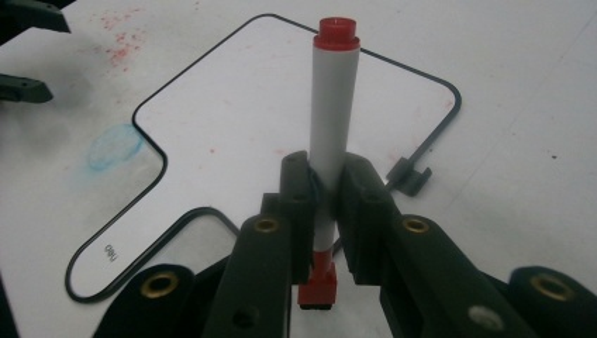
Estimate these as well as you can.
Query: Now find how far the small black clip located at (409, 175) is from the marker located at (332, 127). Reply in plain English.
Result: Just about 10.1 cm.
Query: Say whether point (290, 97) is located less than 9 cm from the camera that shot this. (Y/N)
Result: N
Query: Check which of the small black clip located at (409, 175) and the marker located at (332, 127) is farther from the camera. Reply in plain English.
Result: the small black clip
Query: Quick one: point (42, 249) or point (120, 57), which is farther out from the camera? Reply in plain English.
Result: Point (120, 57).
Query: What's the distance to point (406, 300) from the camera position? Reply in plain English.
Result: Approximately 6.6 cm.
Query: I'd like to know the distance between point (172, 216) and point (290, 97). Reply in plain English.
Result: They're about 11.4 cm apart.
Query: nearer the camera? point (197, 76) or point (172, 216)
Reply in plain English.
Result: Point (172, 216) sits closer.
